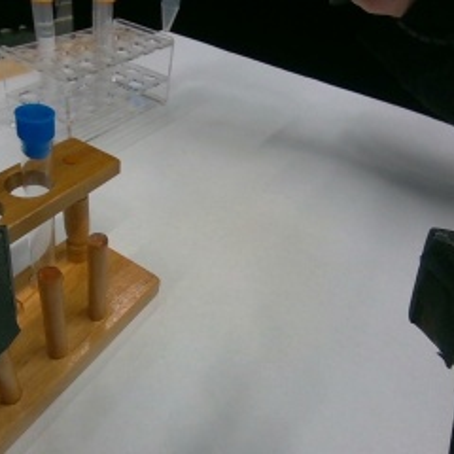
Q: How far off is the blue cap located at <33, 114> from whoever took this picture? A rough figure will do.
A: 7 inches.
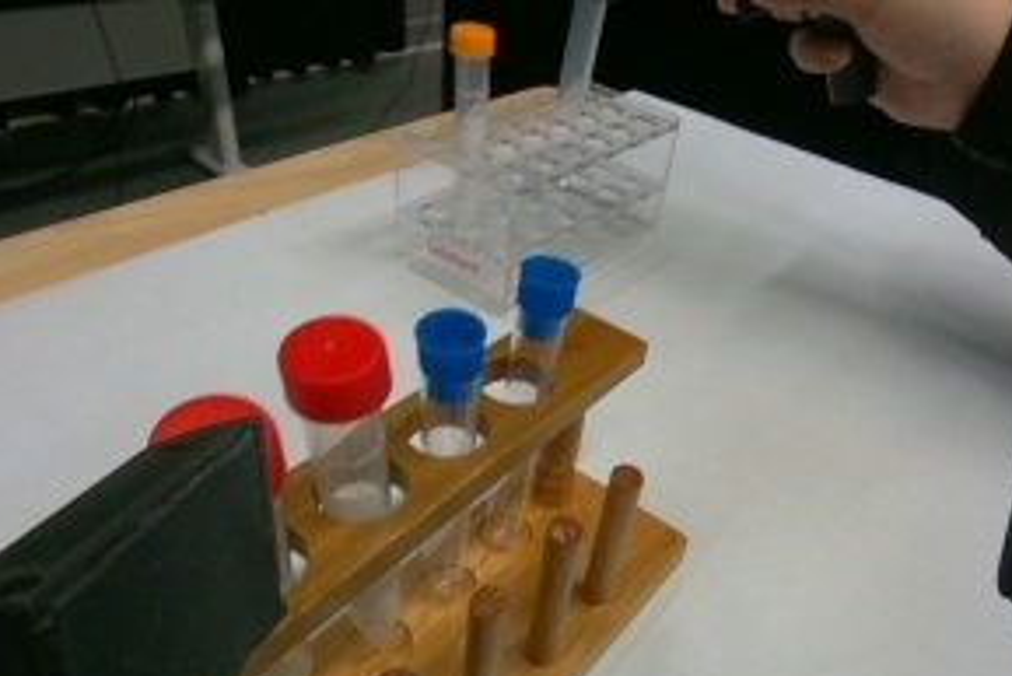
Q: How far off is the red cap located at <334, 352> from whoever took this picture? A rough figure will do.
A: 6 inches.
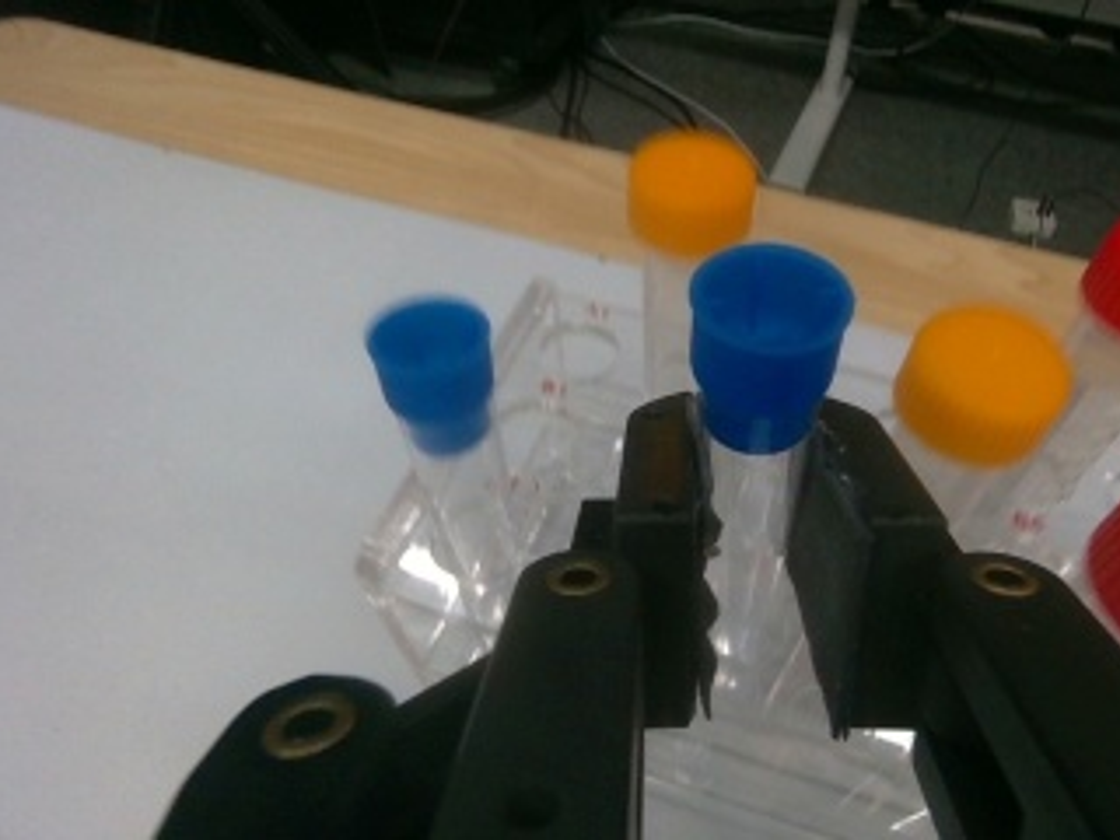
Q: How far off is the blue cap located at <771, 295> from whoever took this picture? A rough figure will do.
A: 3 inches.
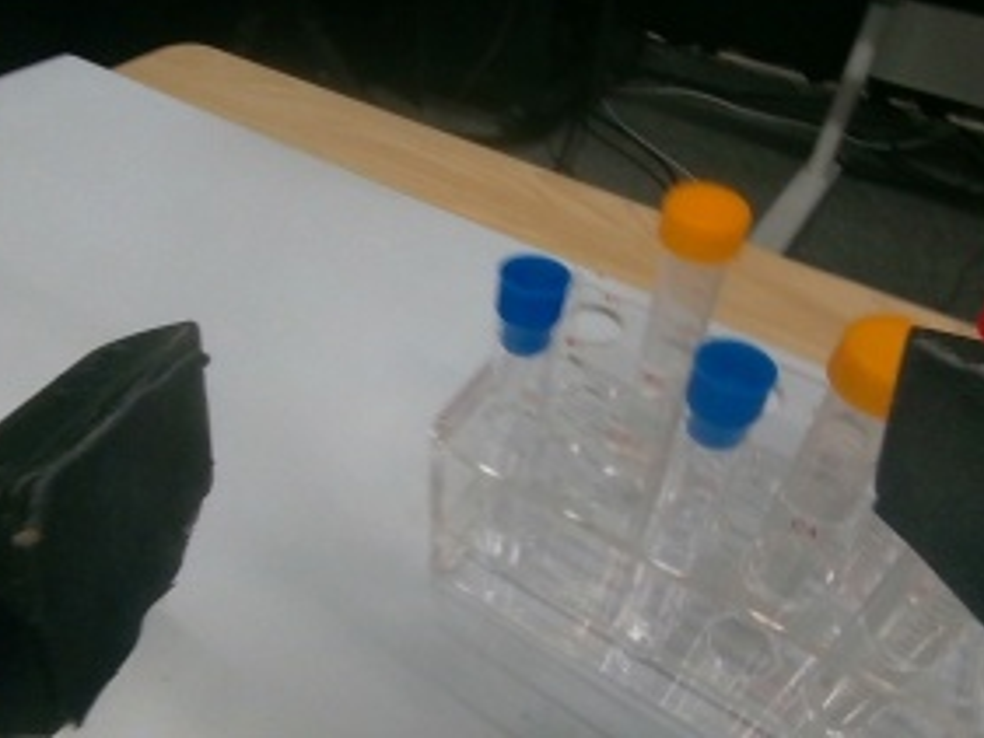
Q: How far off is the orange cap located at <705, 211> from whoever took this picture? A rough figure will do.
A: 7 inches.
